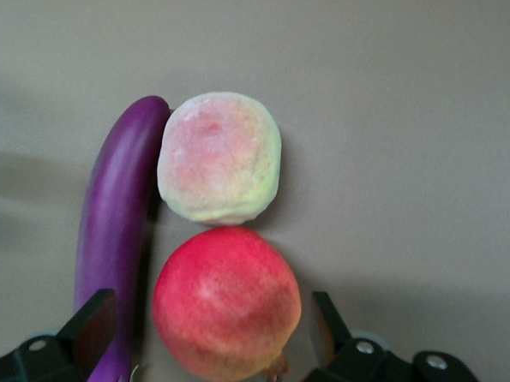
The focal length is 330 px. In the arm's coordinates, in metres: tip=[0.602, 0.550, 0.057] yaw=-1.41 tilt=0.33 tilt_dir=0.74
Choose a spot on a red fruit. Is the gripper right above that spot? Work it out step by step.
Red fruit: at (227, 302)
Spot straight below the gripper: (216, 298)
Offset right in the image ≈ 0.007 m
Offset up in the image ≈ 0.000 m
Image right, in the arm's axes = (cos(yaw), sin(yaw)) = (cos(-1.41), sin(-1.41)) = (0.160, -0.987)
Image up, in the arm's axes = (-sin(yaw), cos(yaw)) = (0.987, 0.160)
Move = offset right * image right + offset up * image up = 0.007 * (0.160, -0.987) + 0.000 * (0.987, 0.160) = (0.001, -0.007) m
Target = tip + move = (0.602, 0.550) + (0.001, -0.007) = (0.603, 0.543) m
Distance to move = sqrt(0.001^2 + (-0.007)^2) = 0.007 m
Lined up (within 0.02 m)? 0.007 < 0.02, so yes
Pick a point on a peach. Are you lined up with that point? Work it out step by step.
Peach: at (221, 146)
Spot straight below the gripper: (216, 298)
Offset right in the image ≈ 0.004 m
Offset up in the image ≈ 0.076 m
Image right, in the arm's axes = (cos(yaw), sin(yaw)) = (cos(-1.41), sin(-1.41)) = (0.160, -0.987)
Image up, in the arm's axes = (-sin(yaw), cos(yaw)) = (0.987, 0.160)
Move = offset right * image right + offset up * image up = 0.004 * (0.160, -0.987) + 0.076 * (0.987, 0.160) = (0.076, 0.008) m
Target = tip + move = (0.602, 0.550) + (0.076, 0.008) = (0.678, 0.558) m
Distance to move = sqrt(0.076^2 + 0.008^2) = 0.076 m
Lined up (within 0.02 m)? 0.076 >= 0.02, so no
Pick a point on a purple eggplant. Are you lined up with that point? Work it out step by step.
Purple eggplant: at (112, 223)
Spot straight below the gripper: (216, 298)
Offset right in the image ≈ -0.071 m
Offset up in the image ≈ 0.039 m
Image right, in the arm's axes = (cos(yaw), sin(yaw)) = (cos(-1.41), sin(-1.41)) = (0.160, -0.987)
Image up, in the arm's axes = (-sin(yaw), cos(yaw)) = (0.987, 0.160)
Move = offset right * image right + offset up * image up = -0.071 * (0.160, -0.987) + 0.039 * (0.987, 0.160) = (0.027, 0.076) m
Target = tip + move = (0.602, 0.550) + (0.027, 0.076) = (0.629, 0.626) m
Distance to move = sqrt(0.027^2 + 0.076^2) = 0.081 m
Lined up (within 0.02 m)? 0.081 >= 0.02, so no
